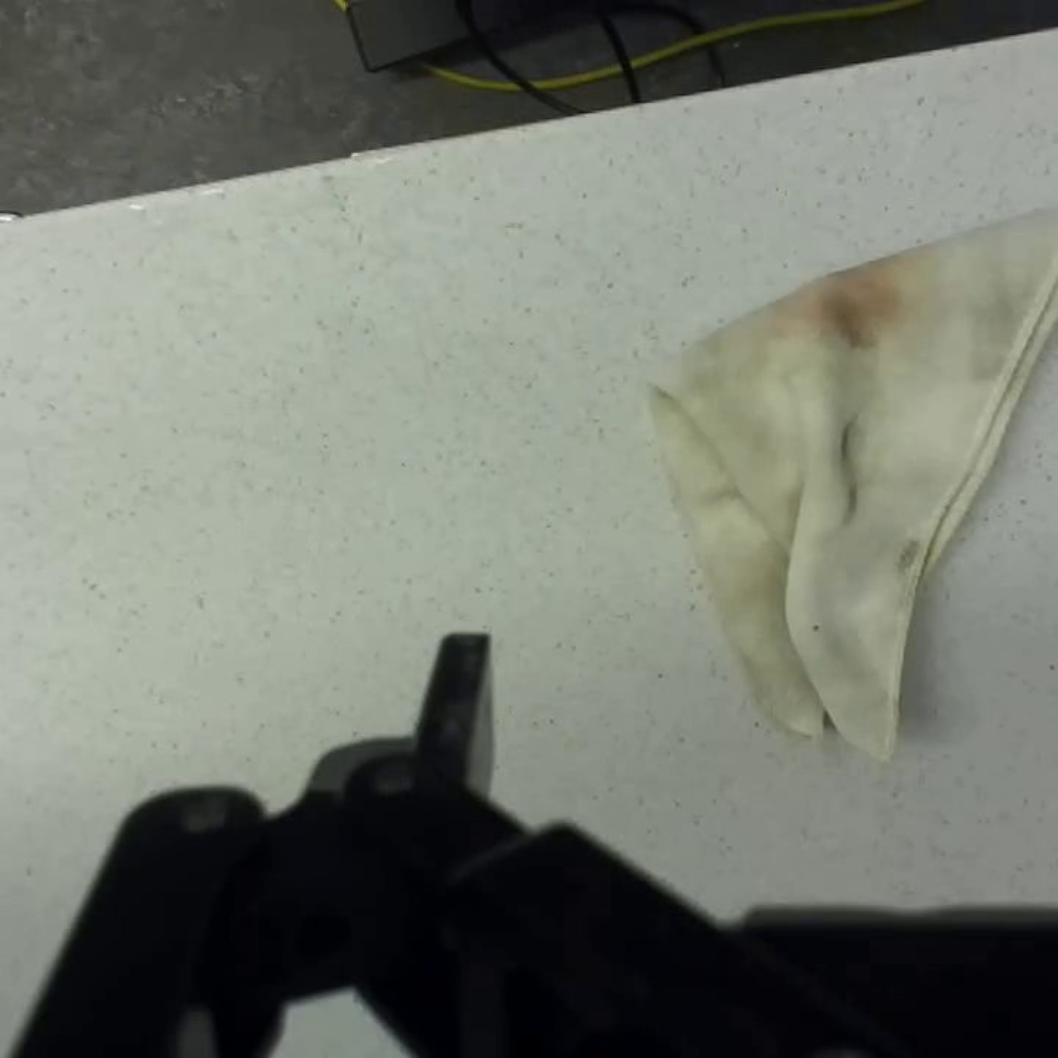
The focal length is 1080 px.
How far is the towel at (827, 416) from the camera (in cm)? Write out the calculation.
Physical size ≈ 14.5 cm
Endpoints: (682, 357), (981, 480)
Size in pixels = √((981 − 682)² + (480 − 357)²) = 323 px
Distance = focal length × physical size ÷ size in pixels = 1080 × 14.5 ÷ 323 = 48.5 cm
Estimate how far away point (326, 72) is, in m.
1.262
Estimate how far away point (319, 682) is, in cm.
51.9
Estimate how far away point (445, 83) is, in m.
1.260
